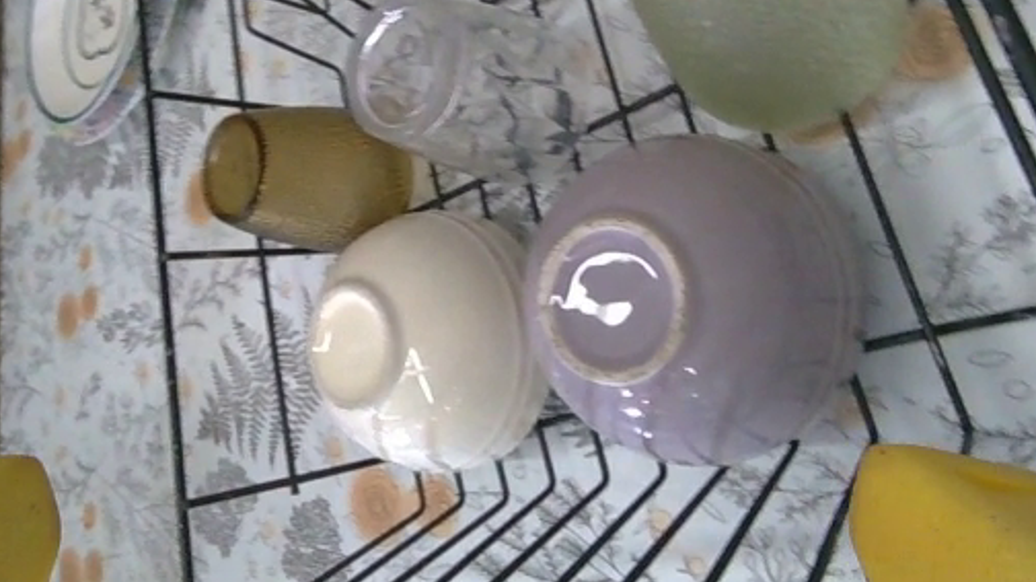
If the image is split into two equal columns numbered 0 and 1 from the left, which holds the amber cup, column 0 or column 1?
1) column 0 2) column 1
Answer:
1) column 0
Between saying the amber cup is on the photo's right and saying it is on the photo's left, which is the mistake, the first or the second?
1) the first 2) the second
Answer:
1) the first
